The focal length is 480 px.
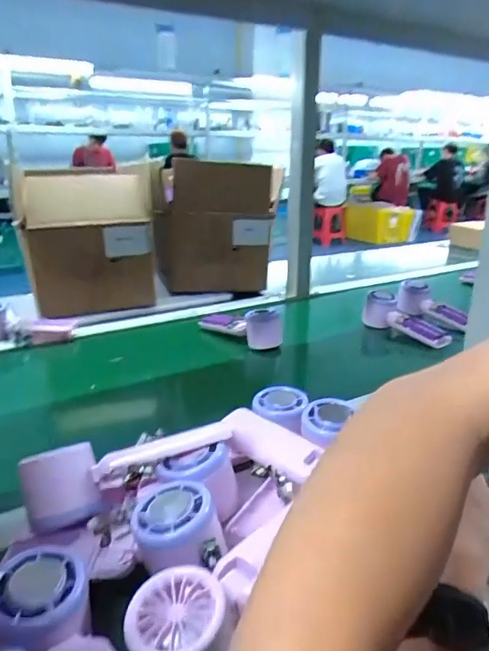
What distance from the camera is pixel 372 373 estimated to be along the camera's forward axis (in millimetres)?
873

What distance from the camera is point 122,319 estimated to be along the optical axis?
2.836 feet

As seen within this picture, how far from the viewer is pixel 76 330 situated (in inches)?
31.15

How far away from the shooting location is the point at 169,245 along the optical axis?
978mm

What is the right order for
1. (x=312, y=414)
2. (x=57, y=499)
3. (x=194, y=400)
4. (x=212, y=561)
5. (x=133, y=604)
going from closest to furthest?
(x=133, y=604) < (x=212, y=561) < (x=57, y=499) < (x=312, y=414) < (x=194, y=400)

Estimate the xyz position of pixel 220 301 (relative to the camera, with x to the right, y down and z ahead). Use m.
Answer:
(-0.048, -0.048, 0.950)

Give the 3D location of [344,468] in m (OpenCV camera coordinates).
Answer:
(0.046, 0.066, 0.220)

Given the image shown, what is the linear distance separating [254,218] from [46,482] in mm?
702

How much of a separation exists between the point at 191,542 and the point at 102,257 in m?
0.63

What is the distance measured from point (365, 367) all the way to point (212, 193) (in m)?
0.47

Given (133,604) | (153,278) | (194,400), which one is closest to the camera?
(133,604)

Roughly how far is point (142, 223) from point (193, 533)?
63.4 centimetres

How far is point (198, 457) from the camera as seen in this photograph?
367mm

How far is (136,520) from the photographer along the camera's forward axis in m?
0.32

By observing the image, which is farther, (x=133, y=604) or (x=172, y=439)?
(x=172, y=439)

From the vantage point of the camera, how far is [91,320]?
0.83 m

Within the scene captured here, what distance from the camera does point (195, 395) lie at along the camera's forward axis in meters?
0.73

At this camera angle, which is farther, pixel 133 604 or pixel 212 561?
pixel 212 561

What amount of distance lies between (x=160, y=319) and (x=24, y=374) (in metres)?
0.26

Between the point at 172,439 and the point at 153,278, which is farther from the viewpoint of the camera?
the point at 153,278

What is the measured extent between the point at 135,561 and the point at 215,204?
0.82 metres

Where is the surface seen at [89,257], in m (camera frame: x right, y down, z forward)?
(-0.270, -0.118, 0.834)

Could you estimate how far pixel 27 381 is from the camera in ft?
2.44
